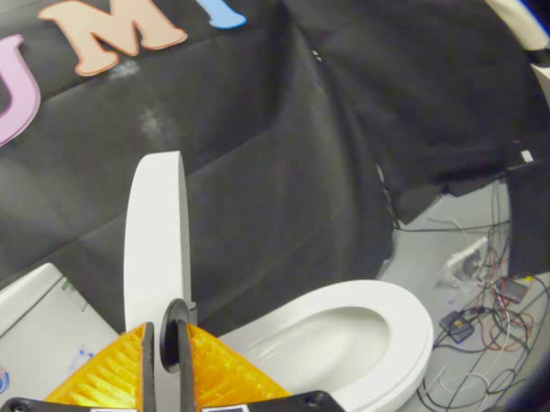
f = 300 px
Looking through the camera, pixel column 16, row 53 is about 16.0 in away.
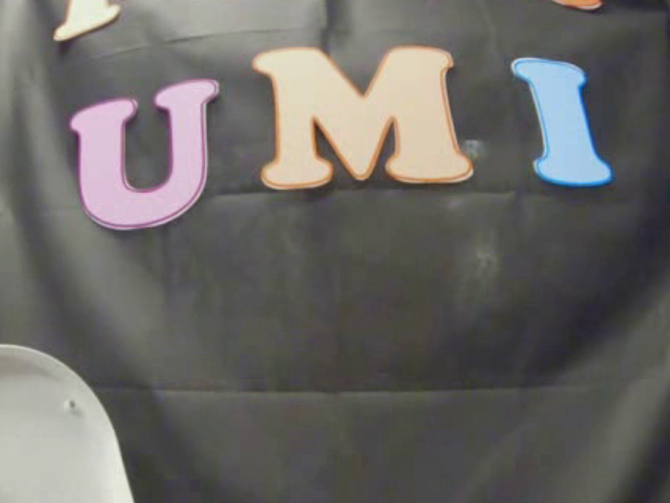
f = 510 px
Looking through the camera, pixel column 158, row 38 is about 34.1 in away.
